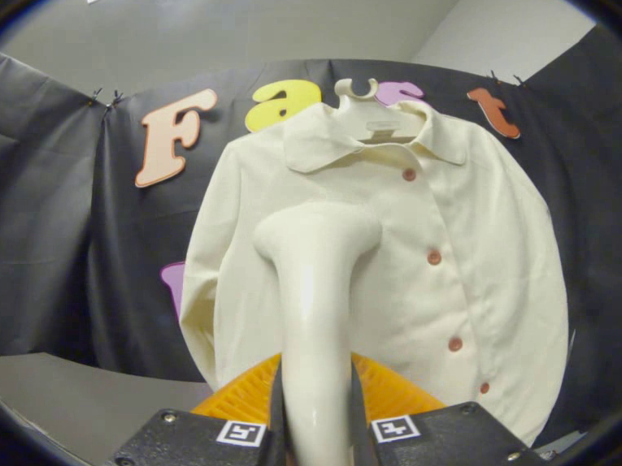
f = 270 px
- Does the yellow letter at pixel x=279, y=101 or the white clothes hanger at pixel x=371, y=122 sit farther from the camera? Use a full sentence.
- From the camera's viewpoint, the farther of the yellow letter at pixel x=279, y=101 and the white clothes hanger at pixel x=371, y=122 is the yellow letter.
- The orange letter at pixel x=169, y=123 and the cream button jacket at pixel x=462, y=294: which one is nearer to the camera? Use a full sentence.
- Between the orange letter at pixel x=169, y=123 and the cream button jacket at pixel x=462, y=294, the one closer to the camera is the cream button jacket.
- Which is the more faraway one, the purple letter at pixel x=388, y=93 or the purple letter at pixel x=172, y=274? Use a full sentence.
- When the purple letter at pixel x=388, y=93 and the purple letter at pixel x=172, y=274 are compared by camera distance, the farther is the purple letter at pixel x=388, y=93.
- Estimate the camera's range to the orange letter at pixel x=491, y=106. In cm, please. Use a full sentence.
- Relative to the camera, the orange letter at pixel x=491, y=106 sits at a depth of 72.8 cm.
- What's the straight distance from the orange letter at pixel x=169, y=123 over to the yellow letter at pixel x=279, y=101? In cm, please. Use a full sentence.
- In the real scene, the orange letter at pixel x=169, y=123 and the yellow letter at pixel x=279, y=101 are separated by 33.7 cm, point to point.
